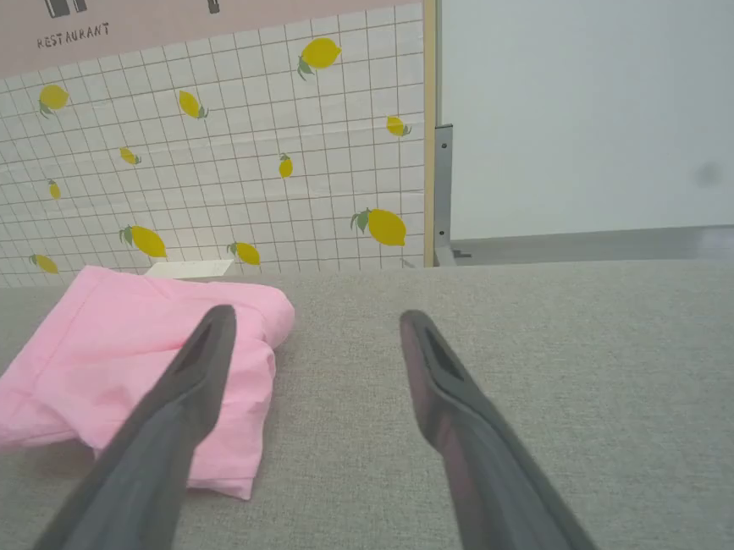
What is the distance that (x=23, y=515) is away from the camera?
0.202 m

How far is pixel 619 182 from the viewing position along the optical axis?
1019 mm

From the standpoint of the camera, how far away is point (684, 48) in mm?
883

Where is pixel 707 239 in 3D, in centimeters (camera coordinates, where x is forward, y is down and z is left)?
(107.9, -8.1, -78.5)

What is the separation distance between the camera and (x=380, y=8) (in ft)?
2.415

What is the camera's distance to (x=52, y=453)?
23.7 centimetres

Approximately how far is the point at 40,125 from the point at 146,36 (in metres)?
0.348

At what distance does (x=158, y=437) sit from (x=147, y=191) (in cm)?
100.1

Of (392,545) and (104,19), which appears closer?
(392,545)

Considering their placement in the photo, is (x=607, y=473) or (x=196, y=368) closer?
(x=196, y=368)

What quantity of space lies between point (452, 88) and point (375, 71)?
0.726 feet

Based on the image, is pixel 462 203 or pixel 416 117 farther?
pixel 462 203

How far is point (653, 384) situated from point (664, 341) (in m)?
0.052

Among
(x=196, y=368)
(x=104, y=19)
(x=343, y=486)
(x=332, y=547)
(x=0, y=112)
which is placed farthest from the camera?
(x=0, y=112)

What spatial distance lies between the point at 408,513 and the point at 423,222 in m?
0.757

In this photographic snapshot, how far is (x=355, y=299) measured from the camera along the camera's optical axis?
38.5cm

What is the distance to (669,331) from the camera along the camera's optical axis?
12.66 inches

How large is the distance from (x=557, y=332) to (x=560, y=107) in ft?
2.567

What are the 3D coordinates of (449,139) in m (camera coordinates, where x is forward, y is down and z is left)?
(0.977, -0.303, -0.182)

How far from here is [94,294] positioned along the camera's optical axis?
0.944ft

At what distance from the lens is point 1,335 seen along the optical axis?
0.367m

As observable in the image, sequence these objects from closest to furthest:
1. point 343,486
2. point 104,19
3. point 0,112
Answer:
point 343,486 → point 104,19 → point 0,112

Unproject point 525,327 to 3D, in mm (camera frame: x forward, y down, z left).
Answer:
(330, 39, -116)
